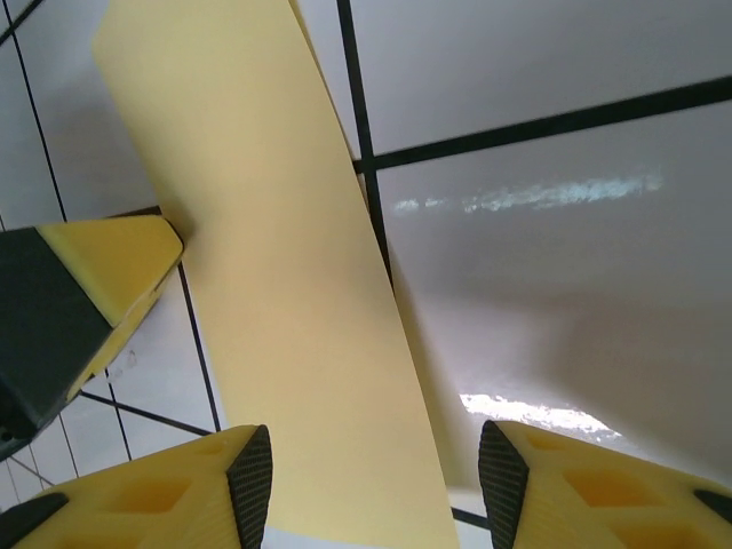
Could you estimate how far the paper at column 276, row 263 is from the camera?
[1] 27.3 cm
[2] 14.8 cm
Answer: [2]
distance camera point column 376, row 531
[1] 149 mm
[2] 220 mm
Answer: [1]
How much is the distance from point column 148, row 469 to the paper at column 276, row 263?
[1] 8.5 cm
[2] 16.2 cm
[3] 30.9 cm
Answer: [1]
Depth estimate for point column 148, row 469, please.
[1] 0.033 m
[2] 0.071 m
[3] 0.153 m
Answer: [2]
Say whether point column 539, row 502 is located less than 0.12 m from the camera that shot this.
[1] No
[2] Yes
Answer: [2]
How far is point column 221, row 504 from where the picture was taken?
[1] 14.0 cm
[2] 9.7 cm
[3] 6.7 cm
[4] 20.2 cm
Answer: [3]
